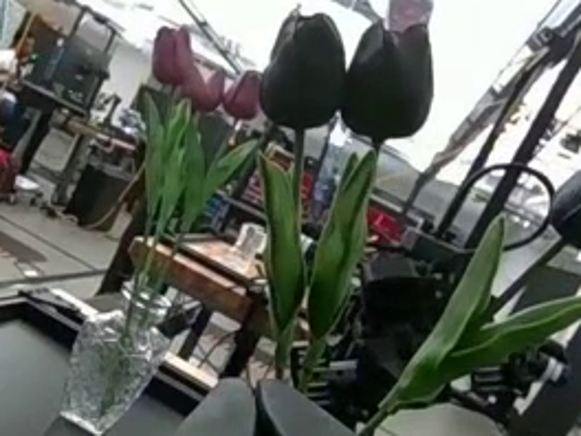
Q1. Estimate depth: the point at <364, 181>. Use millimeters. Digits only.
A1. 313

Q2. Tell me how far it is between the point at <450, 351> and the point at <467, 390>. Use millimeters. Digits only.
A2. 307

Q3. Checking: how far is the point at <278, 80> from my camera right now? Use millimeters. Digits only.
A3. 293

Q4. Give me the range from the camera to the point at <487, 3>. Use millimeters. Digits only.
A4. 4965

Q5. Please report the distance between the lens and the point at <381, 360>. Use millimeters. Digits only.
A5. 574

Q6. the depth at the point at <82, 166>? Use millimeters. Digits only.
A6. 5653

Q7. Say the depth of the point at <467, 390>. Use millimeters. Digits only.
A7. 603

